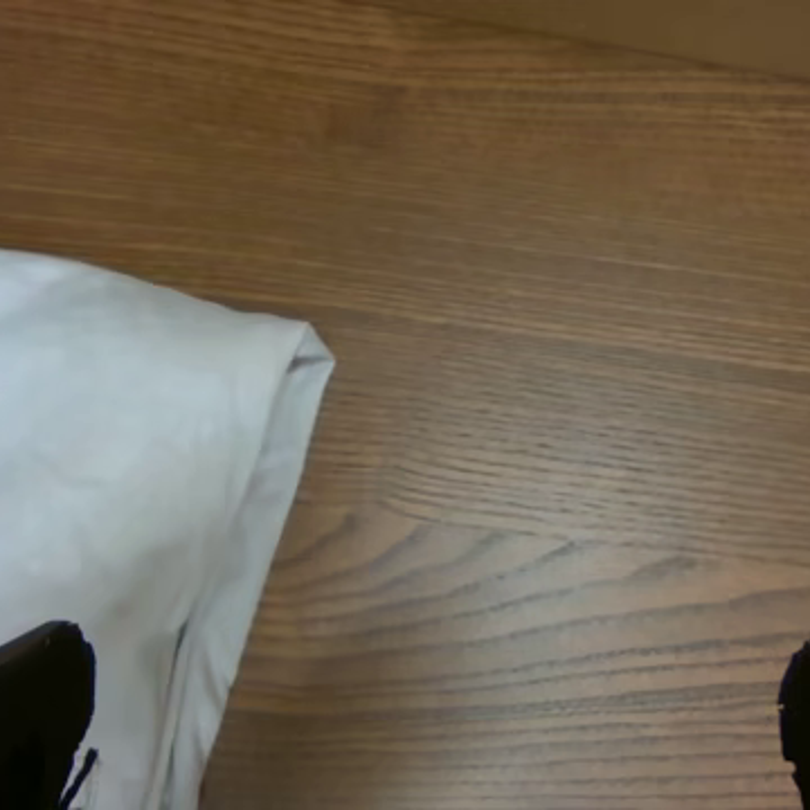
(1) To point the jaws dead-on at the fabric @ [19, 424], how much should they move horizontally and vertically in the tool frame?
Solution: 15.1 centimetres to the left, then 4.7 centimetres down
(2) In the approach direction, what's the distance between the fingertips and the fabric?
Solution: ~15.9 centimetres
